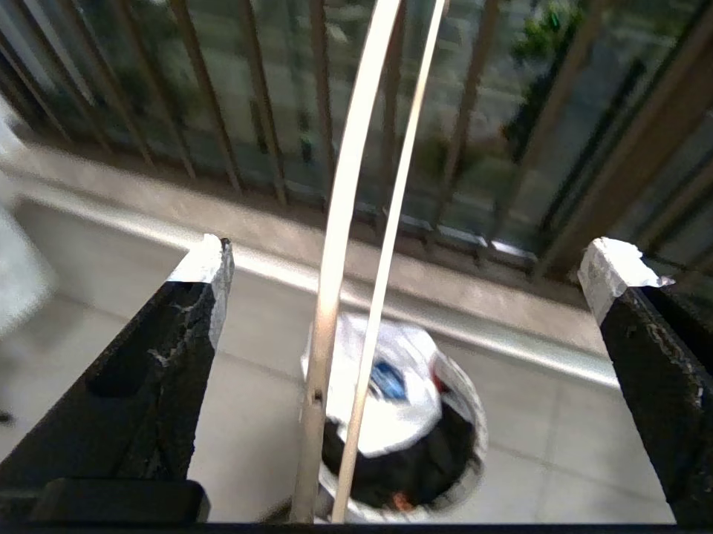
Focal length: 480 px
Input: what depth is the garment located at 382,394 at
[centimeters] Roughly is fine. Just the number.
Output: 85
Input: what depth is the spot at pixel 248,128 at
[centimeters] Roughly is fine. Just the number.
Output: 101
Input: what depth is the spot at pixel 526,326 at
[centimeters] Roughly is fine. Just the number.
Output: 110
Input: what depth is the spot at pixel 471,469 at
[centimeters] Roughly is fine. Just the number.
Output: 90
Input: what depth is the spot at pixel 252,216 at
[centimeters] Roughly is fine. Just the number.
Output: 123
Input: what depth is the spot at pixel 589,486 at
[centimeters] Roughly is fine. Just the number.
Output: 119
